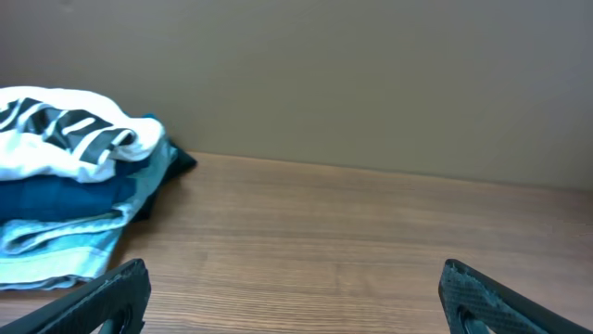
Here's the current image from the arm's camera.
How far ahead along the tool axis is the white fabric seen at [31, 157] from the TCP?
21.5 cm.

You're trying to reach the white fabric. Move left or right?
Left.

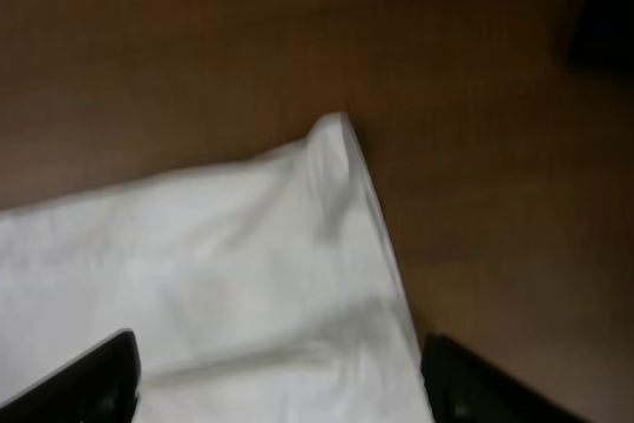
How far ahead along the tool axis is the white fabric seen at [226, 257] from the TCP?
15.0 cm.

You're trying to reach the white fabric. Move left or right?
Left.

